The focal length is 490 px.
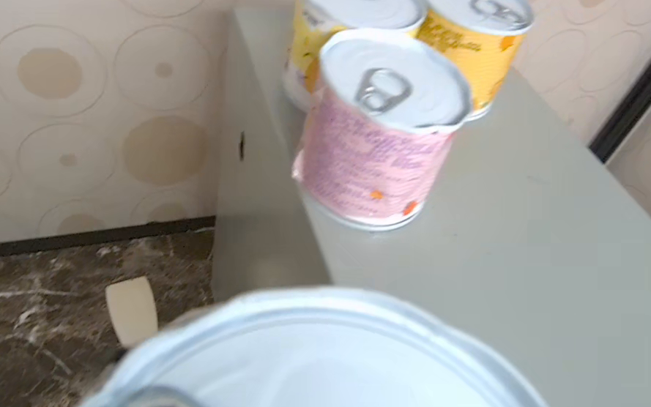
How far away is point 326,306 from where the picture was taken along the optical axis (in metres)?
0.081

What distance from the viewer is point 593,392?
0.713 ft

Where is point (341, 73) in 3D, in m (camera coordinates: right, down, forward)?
(0.007, -0.056, 0.224)

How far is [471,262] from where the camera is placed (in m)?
0.252

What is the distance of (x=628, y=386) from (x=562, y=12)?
22.99 inches

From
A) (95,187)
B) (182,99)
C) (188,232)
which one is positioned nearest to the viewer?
(182,99)

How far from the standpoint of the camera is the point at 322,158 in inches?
9.19

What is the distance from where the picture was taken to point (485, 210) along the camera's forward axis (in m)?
0.279

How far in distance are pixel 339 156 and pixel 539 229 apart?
0.417ft

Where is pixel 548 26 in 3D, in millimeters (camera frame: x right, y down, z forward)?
(307, -229, 686)

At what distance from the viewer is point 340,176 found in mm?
232

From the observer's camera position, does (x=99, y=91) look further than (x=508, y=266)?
Yes

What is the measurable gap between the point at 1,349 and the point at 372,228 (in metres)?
0.469

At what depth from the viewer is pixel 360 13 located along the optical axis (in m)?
0.268

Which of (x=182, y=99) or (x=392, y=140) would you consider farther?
(x=182, y=99)

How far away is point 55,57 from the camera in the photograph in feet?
1.575

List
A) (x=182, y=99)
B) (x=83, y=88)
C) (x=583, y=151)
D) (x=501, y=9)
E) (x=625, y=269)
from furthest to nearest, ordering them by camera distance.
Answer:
(x=182, y=99)
(x=83, y=88)
(x=583, y=151)
(x=501, y=9)
(x=625, y=269)

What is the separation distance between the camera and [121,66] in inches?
20.16

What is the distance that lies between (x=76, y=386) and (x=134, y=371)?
506 millimetres

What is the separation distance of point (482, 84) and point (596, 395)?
0.175 m

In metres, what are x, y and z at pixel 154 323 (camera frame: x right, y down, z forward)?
(-0.198, 0.129, 0.563)

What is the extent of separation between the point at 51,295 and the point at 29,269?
0.155ft

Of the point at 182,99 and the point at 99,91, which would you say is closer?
the point at 99,91
